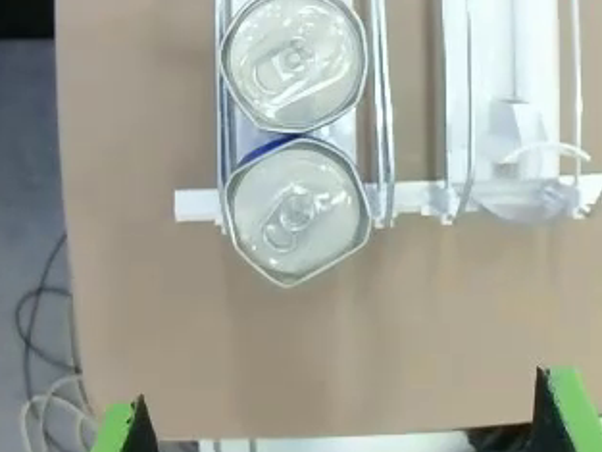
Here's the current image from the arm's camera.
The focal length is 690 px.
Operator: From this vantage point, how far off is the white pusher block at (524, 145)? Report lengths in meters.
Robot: about 0.320 metres
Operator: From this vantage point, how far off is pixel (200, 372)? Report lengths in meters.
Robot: about 0.405 metres
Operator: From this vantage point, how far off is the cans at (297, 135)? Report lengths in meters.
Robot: about 0.244 metres
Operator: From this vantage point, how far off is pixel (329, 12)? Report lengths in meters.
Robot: about 0.231 metres
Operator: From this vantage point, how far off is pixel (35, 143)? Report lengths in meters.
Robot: about 1.280 metres
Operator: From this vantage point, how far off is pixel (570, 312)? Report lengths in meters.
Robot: about 0.402 metres
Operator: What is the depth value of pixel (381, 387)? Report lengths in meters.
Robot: about 0.409 metres
